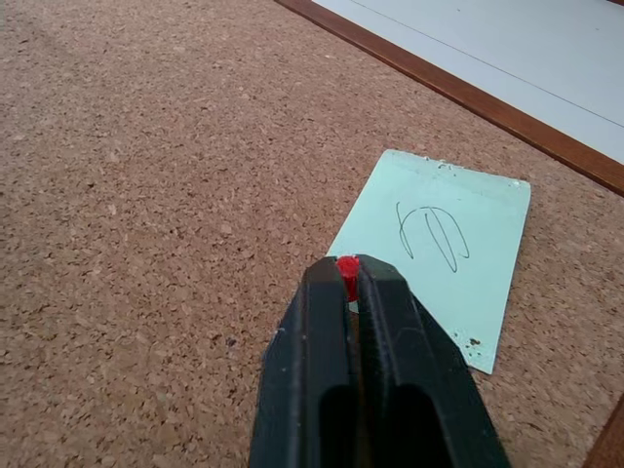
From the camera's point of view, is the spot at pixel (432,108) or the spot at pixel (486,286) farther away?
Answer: the spot at pixel (432,108)
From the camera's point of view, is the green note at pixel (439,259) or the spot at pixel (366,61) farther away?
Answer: the spot at pixel (366,61)
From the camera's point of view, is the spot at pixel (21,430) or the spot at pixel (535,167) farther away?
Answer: the spot at pixel (535,167)
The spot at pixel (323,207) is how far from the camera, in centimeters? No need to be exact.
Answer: ~13 cm
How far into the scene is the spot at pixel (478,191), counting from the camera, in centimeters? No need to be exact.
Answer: ~14 cm
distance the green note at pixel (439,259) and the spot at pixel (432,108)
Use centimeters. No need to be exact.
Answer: ~9 cm
